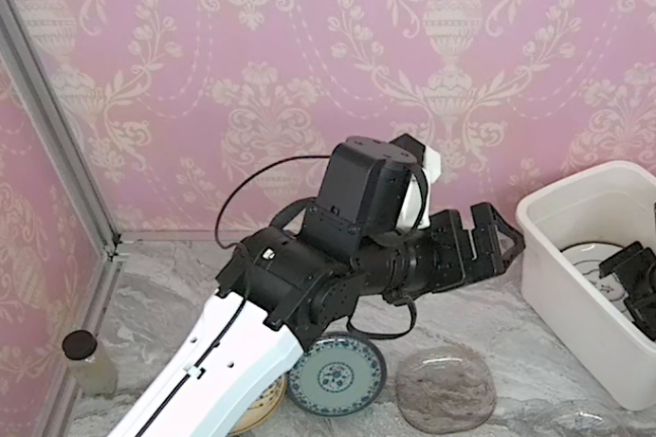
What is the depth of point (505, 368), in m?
1.066
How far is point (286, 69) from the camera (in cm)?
102.6
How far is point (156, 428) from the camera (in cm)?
45.0
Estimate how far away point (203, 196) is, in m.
1.212
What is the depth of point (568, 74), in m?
1.032
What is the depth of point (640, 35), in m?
0.980
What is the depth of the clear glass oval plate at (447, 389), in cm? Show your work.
Actual span ≈ 15.3 cm
Edge pixels: (395, 389), (499, 389)
Span in the image = 499 - 395 = 104 px
Focal length ≈ 700 px
Distance from the camera = focal length * actual span / span in the image = 700 * 15.3 / 104 = 103.0 cm
